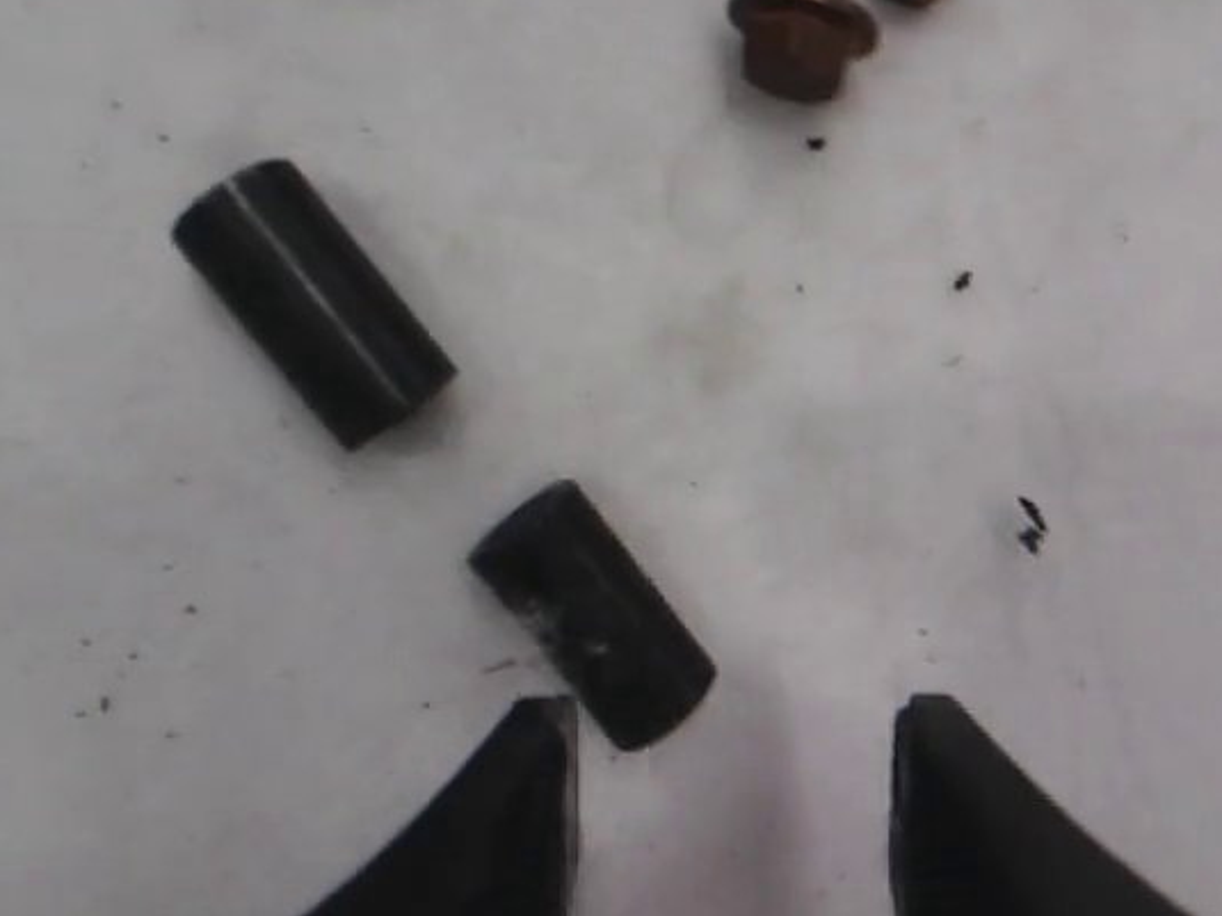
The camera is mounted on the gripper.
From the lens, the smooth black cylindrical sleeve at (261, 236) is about 5.3 inches away.
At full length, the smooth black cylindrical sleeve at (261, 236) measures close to 1.4 inches.
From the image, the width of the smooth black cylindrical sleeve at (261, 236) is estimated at 0.7 inches.
